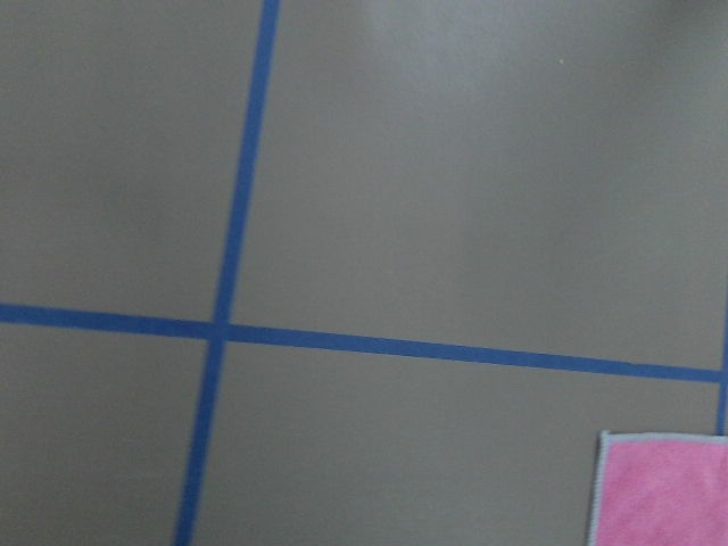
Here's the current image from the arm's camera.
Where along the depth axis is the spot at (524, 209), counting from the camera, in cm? 32.7 centimeters
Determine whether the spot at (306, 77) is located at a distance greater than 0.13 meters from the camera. Yes
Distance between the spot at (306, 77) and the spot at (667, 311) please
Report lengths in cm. 29.5 centimeters
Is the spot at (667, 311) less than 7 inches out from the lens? No
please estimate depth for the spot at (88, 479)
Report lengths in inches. 9.9 inches
